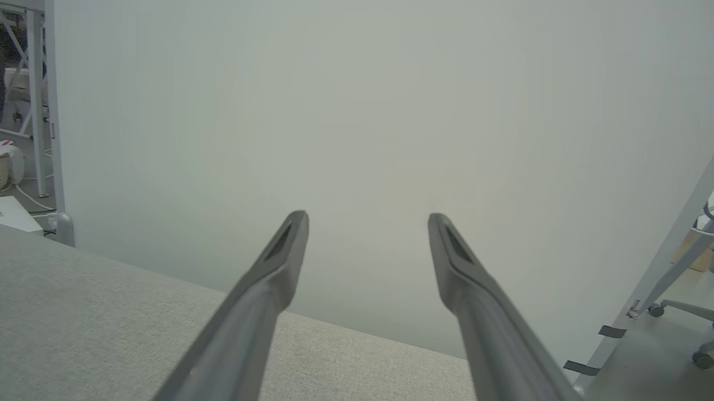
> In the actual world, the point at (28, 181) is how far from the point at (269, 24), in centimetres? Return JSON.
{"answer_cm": 132.8}
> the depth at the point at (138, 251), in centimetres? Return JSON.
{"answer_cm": 59.3}
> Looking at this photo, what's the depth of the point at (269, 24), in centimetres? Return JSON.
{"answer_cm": 44.2}
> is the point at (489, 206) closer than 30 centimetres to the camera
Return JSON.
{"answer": false}
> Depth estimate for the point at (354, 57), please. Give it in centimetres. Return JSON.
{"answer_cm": 43.9}
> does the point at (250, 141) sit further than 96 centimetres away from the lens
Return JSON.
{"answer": false}
